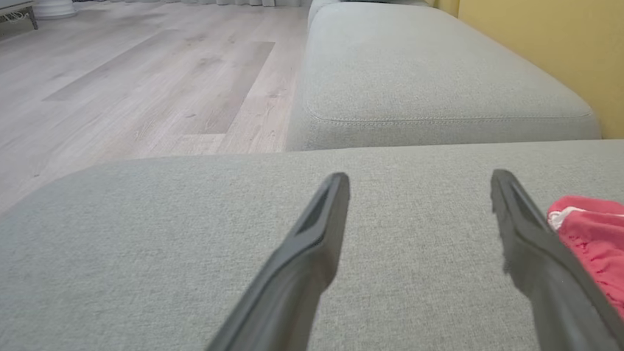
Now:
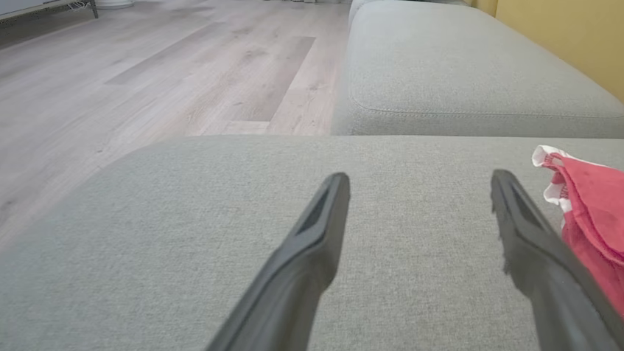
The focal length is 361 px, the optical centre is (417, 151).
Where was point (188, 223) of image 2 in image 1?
[98, 272]
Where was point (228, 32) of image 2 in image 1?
[181, 39]
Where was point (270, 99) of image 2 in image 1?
[226, 109]
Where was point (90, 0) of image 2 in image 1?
[29, 10]
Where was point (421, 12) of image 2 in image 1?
[382, 14]
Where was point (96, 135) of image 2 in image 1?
[32, 157]
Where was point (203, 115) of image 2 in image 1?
[152, 130]
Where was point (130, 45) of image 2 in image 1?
[71, 57]
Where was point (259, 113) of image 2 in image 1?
[214, 125]
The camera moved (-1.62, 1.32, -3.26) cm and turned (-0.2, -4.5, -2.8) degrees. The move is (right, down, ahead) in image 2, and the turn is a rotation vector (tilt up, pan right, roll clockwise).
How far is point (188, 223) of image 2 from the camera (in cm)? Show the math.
Match in image 1: (98, 272)
Lens distortion: too large to triangulate
Depth ~ 27.7 cm
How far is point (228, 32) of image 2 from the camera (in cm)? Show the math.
Match in image 1: (181, 39)
Lens distortion: small
Corrected for the turn = (181, 39) rotated by (0.2, 4.5, 2.8) degrees = (225, 33)
Disparity in x = 225 - 228 = -3 px, too small to triangulate
Depth ~ 224.5 cm
